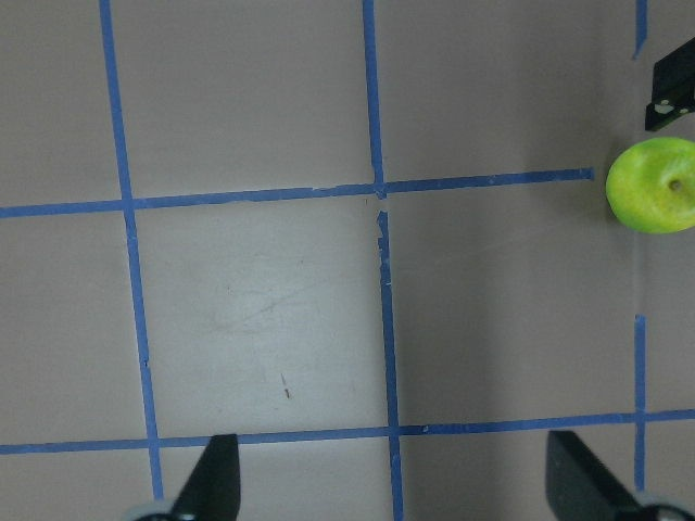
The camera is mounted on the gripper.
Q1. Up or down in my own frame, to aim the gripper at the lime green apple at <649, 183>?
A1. You'd move up.

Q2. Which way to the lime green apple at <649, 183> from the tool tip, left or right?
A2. Right, as far as I can tell.

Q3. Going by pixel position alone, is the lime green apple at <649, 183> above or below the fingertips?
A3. The lime green apple at <649, 183> appears above the fingertips in the camera image.

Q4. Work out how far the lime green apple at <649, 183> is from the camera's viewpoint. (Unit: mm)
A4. Estimated at 399 mm.

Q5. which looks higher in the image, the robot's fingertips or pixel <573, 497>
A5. The robot's fingertips are higher in the image.

